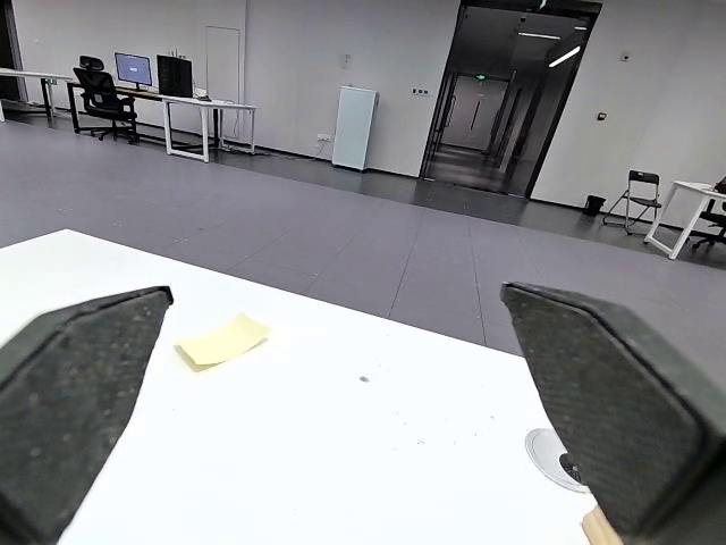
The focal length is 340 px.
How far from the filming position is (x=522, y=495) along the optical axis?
0.28 meters

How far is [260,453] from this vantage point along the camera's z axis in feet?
0.92

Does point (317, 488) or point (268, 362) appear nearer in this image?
point (317, 488)

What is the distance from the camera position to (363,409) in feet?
1.11

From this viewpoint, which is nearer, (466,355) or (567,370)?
(567,370)

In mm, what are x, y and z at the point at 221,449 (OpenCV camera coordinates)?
(-110, 133, 279)

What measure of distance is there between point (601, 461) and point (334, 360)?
13.61 inches

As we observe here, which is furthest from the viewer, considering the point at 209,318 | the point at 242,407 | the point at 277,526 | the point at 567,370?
the point at 209,318

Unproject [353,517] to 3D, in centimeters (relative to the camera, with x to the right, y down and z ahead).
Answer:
(-0.3, 16.7, 24.7)

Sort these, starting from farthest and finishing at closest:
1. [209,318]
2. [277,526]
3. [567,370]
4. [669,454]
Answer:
1. [209,318]
2. [277,526]
3. [567,370]
4. [669,454]

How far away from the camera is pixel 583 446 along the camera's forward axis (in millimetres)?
67

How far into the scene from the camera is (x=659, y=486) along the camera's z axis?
49mm

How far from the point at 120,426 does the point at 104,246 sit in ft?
2.02

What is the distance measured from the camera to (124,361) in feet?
0.25

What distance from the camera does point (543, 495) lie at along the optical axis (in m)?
0.28

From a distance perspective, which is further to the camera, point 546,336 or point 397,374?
point 397,374

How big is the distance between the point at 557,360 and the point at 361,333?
1.257 feet

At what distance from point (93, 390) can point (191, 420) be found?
269 mm

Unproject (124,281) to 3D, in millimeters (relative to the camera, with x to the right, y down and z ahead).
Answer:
(-326, -5, 483)

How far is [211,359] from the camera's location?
366 millimetres

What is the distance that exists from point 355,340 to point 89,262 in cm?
41.4

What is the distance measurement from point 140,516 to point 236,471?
0.210ft

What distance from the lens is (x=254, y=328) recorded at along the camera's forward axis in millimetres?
423
